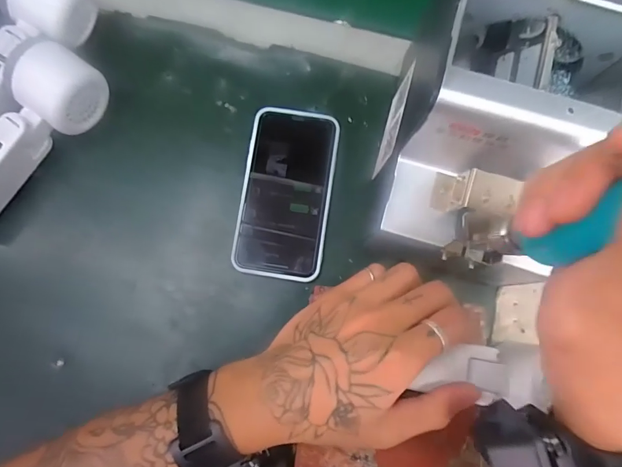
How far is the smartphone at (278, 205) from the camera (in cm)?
34.6
